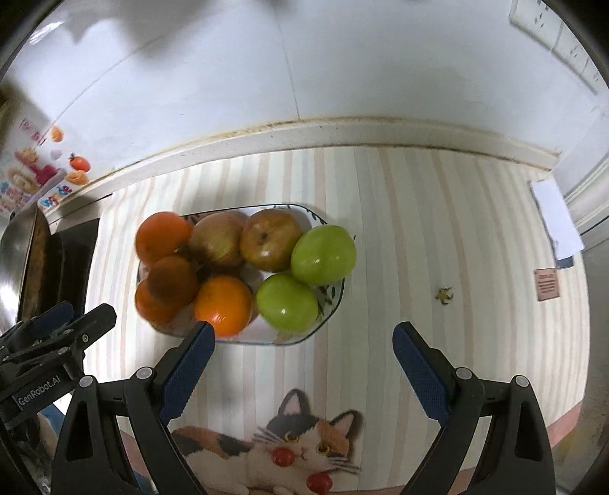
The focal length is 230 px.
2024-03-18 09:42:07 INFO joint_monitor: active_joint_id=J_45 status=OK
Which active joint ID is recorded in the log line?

J_45

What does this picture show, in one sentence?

An open black gripper is seen above a striped surface that holds a plate of assorted fruit, with a picture of a cat nearby.

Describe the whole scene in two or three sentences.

A plate of mixed fruit, including two green apples and several orange and brown fruits, sits on a striped surface against a pale wall. Two black gripper fingers with dark blue pads reach in from the bottom of the view. A picture of a calico cat with red round shapes lies near the bottom, and a white paper is at the right edge.

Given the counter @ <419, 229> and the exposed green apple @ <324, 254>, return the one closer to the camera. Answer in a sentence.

Weighing the counter @ <419, 229> against the exposed green apple @ <324, 254> for camera distance, the nearer is the exposed green apple.

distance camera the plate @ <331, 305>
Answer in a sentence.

The estimated depth of the plate @ <331, 305> from the camera is 0.227 metres.

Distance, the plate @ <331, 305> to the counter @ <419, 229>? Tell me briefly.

Straight-line distance, the plate @ <331, 305> to the counter @ <419, 229>: 0.146 metres.

